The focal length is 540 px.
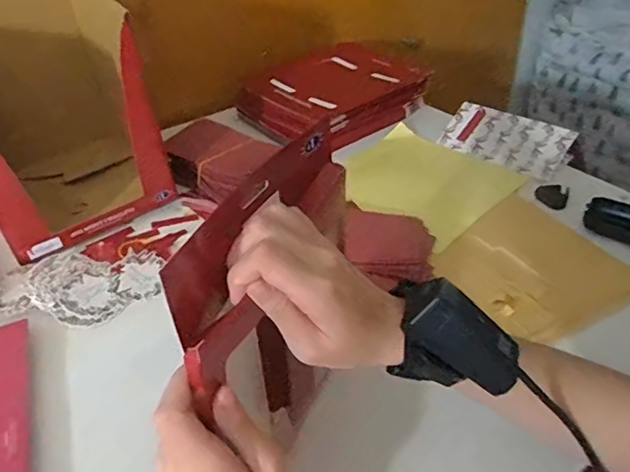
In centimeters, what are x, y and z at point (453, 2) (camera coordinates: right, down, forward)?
(35.8, -60.3, 137.2)

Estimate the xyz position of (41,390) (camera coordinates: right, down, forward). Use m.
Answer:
(-0.243, 0.137, 0.478)

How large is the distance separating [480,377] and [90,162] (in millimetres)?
673

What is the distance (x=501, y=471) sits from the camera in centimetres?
37.7

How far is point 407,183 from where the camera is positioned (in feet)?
2.47

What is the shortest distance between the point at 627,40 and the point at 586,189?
82.8 cm

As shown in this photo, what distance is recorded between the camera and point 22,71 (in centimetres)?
70.7

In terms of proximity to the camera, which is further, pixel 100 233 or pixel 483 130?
pixel 483 130

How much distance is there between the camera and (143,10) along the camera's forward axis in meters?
0.91

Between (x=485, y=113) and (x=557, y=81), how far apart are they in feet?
2.66

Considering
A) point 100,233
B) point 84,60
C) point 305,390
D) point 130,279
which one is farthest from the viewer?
point 84,60

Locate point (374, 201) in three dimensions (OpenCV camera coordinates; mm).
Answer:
(80, -47, 729)

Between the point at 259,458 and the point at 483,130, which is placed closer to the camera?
the point at 259,458

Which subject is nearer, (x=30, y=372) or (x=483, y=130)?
(x=30, y=372)

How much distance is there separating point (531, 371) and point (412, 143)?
1.702 feet

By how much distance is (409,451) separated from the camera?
393 millimetres

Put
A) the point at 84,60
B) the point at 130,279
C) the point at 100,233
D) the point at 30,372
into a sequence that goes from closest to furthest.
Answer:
the point at 30,372
the point at 130,279
the point at 100,233
the point at 84,60

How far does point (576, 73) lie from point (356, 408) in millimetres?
1318

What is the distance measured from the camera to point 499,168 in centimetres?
76.3

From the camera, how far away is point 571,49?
1390 millimetres

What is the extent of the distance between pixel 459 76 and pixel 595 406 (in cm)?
121.0

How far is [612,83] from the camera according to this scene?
1.33 metres

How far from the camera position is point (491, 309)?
1.771 ft
